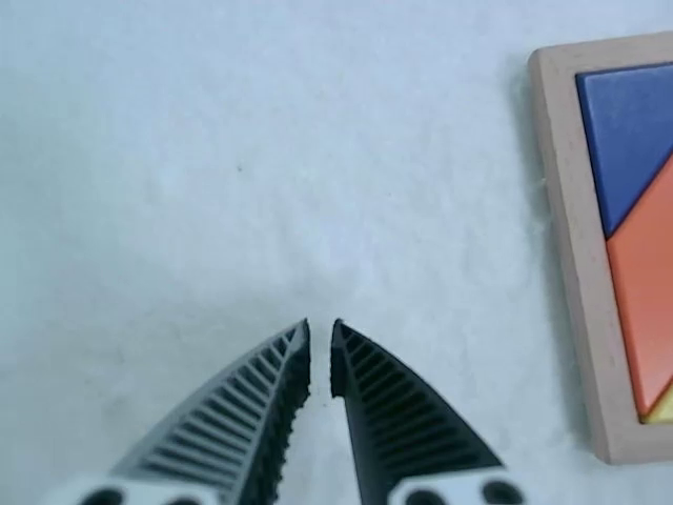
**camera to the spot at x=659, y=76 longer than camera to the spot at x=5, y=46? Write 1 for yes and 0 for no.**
0

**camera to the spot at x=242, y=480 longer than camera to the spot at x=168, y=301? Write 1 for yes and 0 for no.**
0

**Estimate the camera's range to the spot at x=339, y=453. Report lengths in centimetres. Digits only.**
14.0

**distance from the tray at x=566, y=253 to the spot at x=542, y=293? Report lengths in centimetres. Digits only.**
1.4

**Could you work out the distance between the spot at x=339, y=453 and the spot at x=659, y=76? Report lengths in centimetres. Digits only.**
14.3

